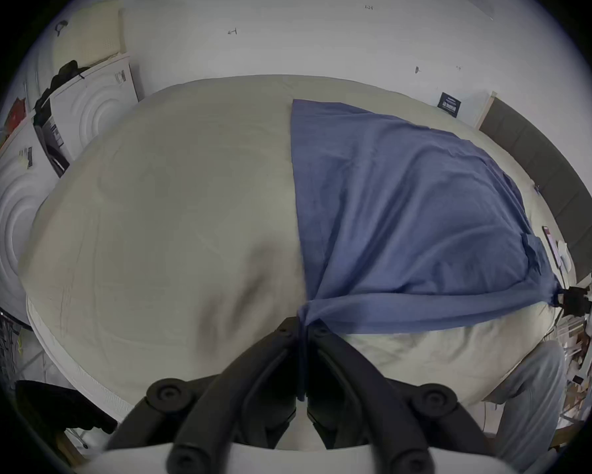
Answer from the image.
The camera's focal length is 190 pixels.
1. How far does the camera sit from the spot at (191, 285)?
Somewhere near 0.137 metres.
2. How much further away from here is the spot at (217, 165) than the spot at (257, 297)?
0.083 metres more distance.
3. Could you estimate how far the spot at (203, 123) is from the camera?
About 0.296 metres.
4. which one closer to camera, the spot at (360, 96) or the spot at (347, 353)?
The spot at (347, 353) is in front.
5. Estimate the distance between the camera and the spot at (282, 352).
Around 0.073 metres.
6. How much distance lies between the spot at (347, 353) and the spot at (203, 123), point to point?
Roughly 0.408 metres.
